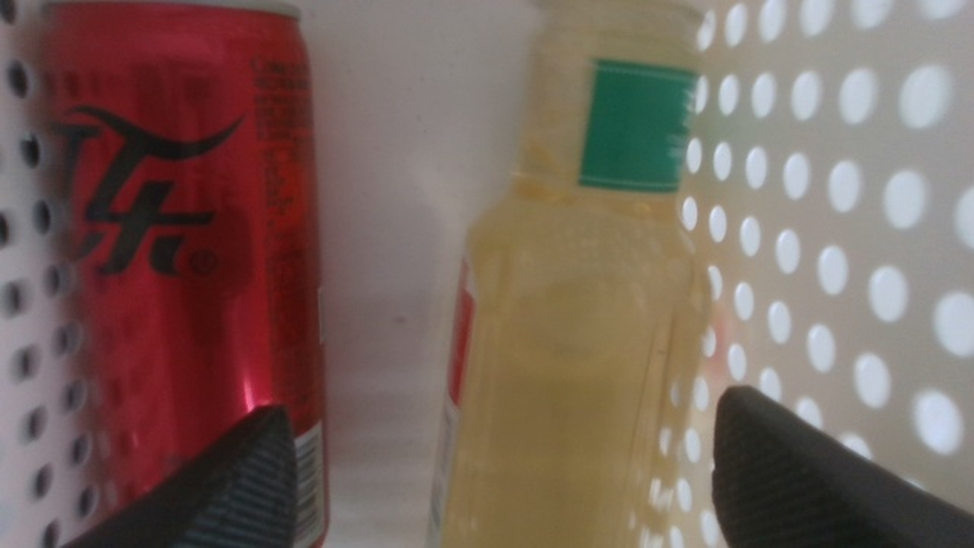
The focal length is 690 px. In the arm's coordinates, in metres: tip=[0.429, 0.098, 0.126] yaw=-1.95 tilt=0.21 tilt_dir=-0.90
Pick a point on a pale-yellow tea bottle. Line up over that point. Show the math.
Pale-yellow tea bottle: pixel (569, 350)
Spot straight below the gripper: (489, 384)
Offset right in the picture ≈ 0.017 m
Offset up in the picture ≈ 0.008 m
Picture right, in the arm's axes = (cos(yaw), sin(yaw)) = (cos(-1.95), sin(-1.95)) = (-0.370, -0.929)
Picture up, in the arm's axes = (-sin(yaw), cos(yaw)) = (0.929, -0.370)
Move = offset right × picture right + offset up × picture up = 0.017 × (-0.370, -0.929) + 0.008 × (0.929, -0.370) = (0.001, -0.019) m
Target = tip + move = (0.429, 0.098) + (0.001, -0.019) = (0.430, 0.079) m
Distance to move = √(0.001² + (-0.019)²) = 0.019 m
Lined up already (within 0.02 m)? 0.019 < 0.02, so yes
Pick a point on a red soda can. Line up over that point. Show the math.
Red soda can: pixel (183, 244)
Spot straight below the gripper: (489, 384)
Offset right in the picture ≈ -0.063 m
Offset up in the picture ≈ 0.034 m
Picture right, in the arm's axes = (cos(yaw), sin(yaw)) = (cos(-1.95), sin(-1.95)) = (-0.370, -0.929)
Picture up, in the arm's axes = (-sin(yaw), cos(yaw)) = (0.929, -0.370)
Move = offset right × picture right + offset up × picture up = -0.063 × (-0.370, -0.929) + 0.034 × (0.929, -0.370) = (0.055, 0.046) m
Target = tip + move = (0.429, 0.098) + (0.055, 0.046) = (0.484, 0.144) m
Distance to move = √(0.055² + 0.046²) = 0.072 m
Lined up already (within 0.02 m)? 0.072 ≥ 0.02, so no
